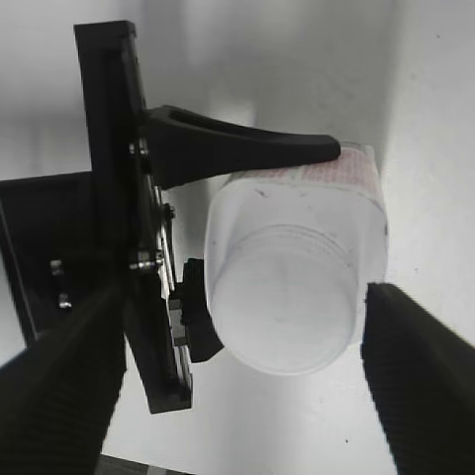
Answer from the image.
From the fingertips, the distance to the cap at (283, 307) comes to 1.0 centimetres.
